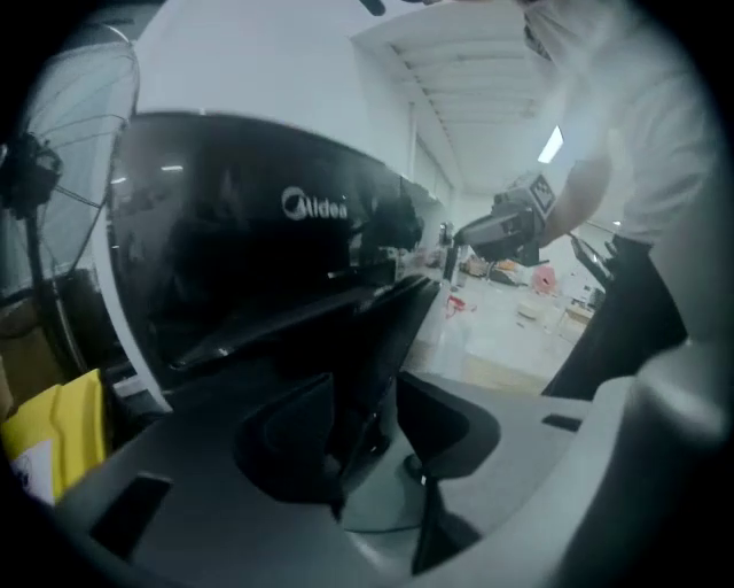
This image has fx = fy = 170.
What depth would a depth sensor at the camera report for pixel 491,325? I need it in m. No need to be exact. ~2.2 meters.
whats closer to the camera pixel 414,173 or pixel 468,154 Pixel 414,173.
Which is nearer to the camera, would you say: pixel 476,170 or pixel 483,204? Pixel 476,170.
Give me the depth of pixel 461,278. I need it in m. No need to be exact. ~4.4 meters.
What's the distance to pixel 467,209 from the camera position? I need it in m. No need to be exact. ~5.0 meters.
